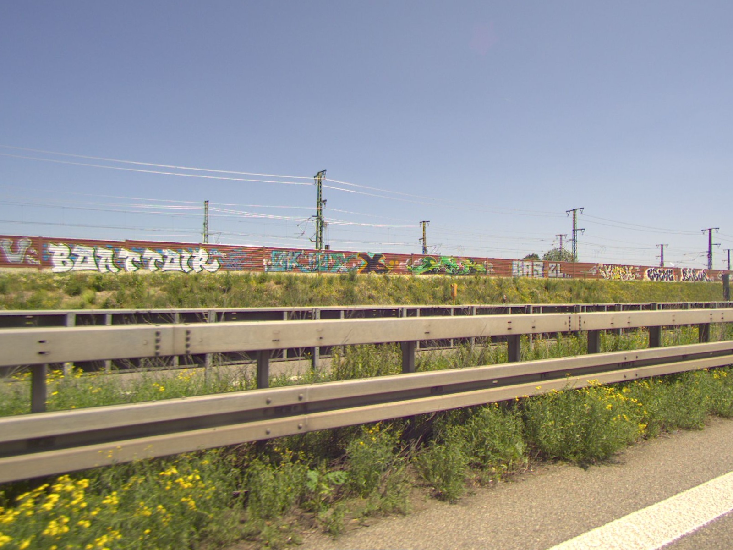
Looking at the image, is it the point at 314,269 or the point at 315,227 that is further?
the point at 315,227

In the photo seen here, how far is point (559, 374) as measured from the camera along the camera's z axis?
4.48 m

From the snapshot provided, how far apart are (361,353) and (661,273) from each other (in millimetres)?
77370

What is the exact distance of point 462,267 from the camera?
48412 mm

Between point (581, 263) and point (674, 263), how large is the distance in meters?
23.1

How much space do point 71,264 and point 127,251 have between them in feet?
11.4

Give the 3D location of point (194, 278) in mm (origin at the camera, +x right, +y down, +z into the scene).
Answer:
(-12542, 253, 33328)

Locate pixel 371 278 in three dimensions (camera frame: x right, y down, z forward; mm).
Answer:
(449, 333, 39899)

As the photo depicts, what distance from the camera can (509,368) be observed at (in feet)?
13.2

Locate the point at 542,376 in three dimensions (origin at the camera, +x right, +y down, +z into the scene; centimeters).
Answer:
(170, 93, 429)

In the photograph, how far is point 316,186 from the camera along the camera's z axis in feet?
164

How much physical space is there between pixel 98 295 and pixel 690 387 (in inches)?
1234

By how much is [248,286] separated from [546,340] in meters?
28.8

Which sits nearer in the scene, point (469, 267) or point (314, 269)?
point (314, 269)

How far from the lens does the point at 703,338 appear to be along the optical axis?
629 cm

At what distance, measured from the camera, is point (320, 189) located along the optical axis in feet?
165

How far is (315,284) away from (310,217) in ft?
61.6

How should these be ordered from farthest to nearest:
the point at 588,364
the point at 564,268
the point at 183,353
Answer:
the point at 564,268
the point at 588,364
the point at 183,353

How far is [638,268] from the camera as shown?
6462 cm

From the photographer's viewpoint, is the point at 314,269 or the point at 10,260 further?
the point at 314,269

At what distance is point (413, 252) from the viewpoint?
148 feet

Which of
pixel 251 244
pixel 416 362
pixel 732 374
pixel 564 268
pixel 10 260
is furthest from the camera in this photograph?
pixel 564 268

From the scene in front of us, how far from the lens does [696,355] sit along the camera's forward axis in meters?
5.74
